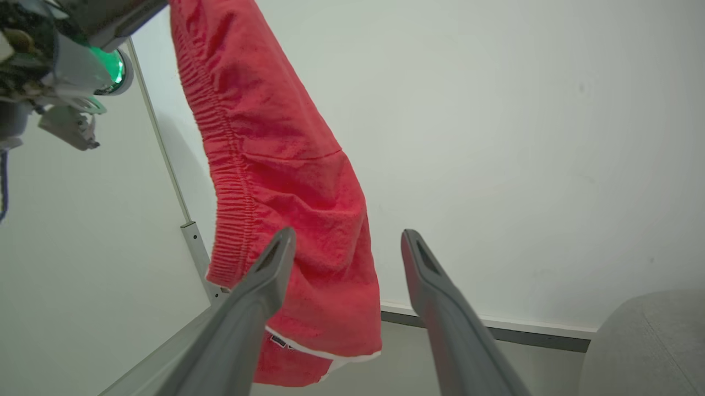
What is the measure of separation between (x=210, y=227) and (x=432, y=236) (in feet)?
2.352

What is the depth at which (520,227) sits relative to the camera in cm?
58.3

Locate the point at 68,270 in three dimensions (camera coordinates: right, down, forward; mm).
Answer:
(-635, 116, 570)

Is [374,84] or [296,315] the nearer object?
[296,315]

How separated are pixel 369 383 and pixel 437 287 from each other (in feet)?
2.306

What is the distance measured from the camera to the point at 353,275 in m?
0.194

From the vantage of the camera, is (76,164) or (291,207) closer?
(291,207)

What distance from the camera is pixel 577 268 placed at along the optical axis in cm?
56.5

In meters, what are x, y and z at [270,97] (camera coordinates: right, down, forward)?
(-0.043, -0.065, 0.142)

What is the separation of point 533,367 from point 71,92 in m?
0.851

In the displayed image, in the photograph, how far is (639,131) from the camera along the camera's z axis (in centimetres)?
43.8

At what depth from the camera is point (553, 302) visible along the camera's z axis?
61.5cm

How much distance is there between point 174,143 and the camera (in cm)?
81.0

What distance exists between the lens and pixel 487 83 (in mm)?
510

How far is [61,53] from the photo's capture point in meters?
0.119

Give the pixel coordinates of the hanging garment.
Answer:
(286,181)

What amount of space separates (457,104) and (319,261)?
51.9 cm

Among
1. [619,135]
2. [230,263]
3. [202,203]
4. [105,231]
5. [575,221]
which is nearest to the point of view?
[230,263]
